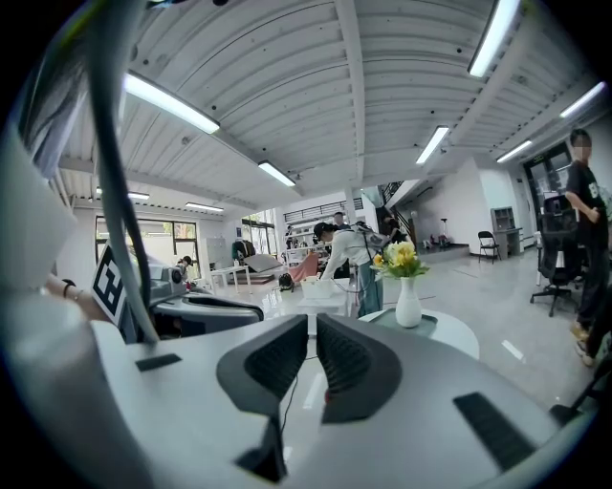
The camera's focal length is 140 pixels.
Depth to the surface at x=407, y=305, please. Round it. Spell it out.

Forty-six centimetres

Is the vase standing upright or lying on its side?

The vase is standing upright.

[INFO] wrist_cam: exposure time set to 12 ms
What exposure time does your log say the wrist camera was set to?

The log says the exposure time was set to 12 ms.

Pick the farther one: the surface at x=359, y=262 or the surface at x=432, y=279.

The surface at x=432, y=279

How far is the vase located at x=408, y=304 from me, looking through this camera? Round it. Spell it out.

Forty-five centimetres

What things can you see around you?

Flowers in a vase, tables, chairs, people, ceiling lights, windows

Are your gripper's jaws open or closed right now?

My gripper is open, with a gap between the two dark jaws.

